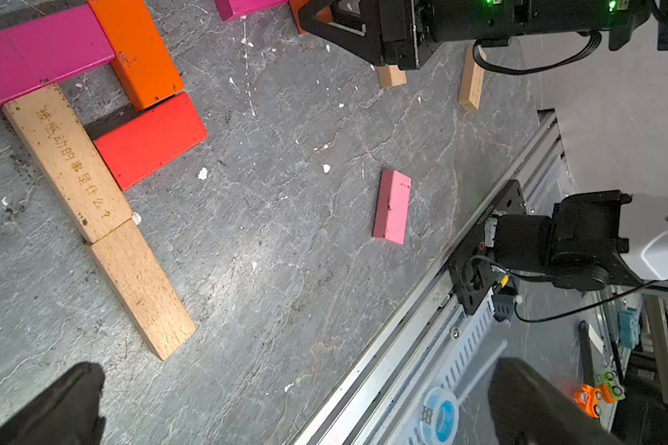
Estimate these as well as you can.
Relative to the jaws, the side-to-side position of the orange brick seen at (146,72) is 8.4 centimetres to the left.
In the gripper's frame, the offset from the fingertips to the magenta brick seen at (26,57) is 12.7 centimetres to the left, 4.4 centimetres up and 12.7 centimetres forward.
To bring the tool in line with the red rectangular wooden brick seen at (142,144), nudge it left.
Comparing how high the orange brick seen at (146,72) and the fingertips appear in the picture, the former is higher.
